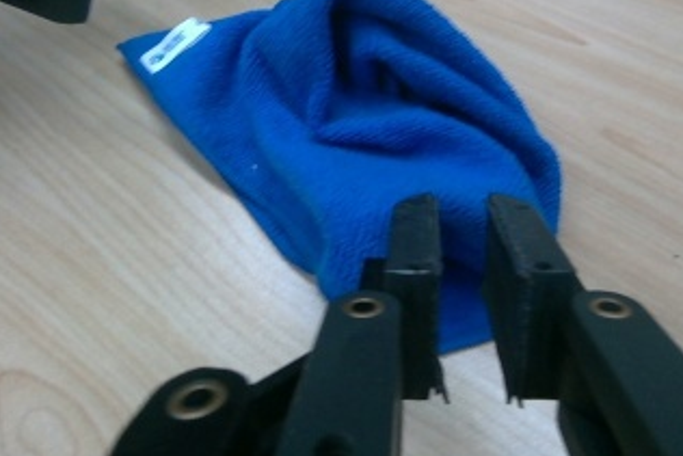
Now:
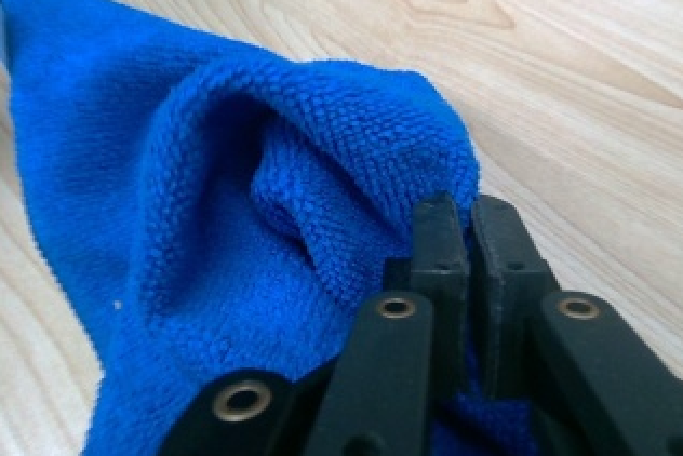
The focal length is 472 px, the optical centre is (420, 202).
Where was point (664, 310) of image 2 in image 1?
[570, 142]
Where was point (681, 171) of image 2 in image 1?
[580, 76]
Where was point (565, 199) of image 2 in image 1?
hidden
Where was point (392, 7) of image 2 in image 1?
out of view
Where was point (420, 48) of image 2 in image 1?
hidden
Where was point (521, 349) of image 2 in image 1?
on the gripper
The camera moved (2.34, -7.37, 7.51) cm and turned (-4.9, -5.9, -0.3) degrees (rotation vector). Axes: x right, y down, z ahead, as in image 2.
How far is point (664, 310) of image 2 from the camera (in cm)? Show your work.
Same point in image 1: (570, 142)
Lens distortion: small
Corrected for the turn = (570, 142) rotated by (4.9, 5.9, 0.3) degrees = (629, 98)
Disparity in y = 98 - 310 = -212 px
Pixels from centre = 98 - 202 = -104 px
Depth = (focal length * move down - pixels from centre * move ahead) / disparity = (472 * (-7.37) - (-104) * 7.51) / (-212) = (-3478.64 - (-781.04)) / (-212) = -2697.6 / (-212) = 12.7 cm
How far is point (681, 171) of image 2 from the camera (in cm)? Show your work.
Same point in image 1: (580, 76)
Lens distortion: small
Corrected for the turn = (580, 76) rotated by (4.9, 5.9, 0.3) degrees = (643, 26)
Disparity in y = 26 - 171 = -145 px
Pixels from centre = 26 - 202 = -176 px
Depth = (focal length * move down - pixels from centre * move ahead) / disparity = (472 * (-7.37) - (-176) * 7.51) / (-145) = (-3478.64 - (-1321.76)) / (-145) = -2156.88 / (-145) = 14.9 cm
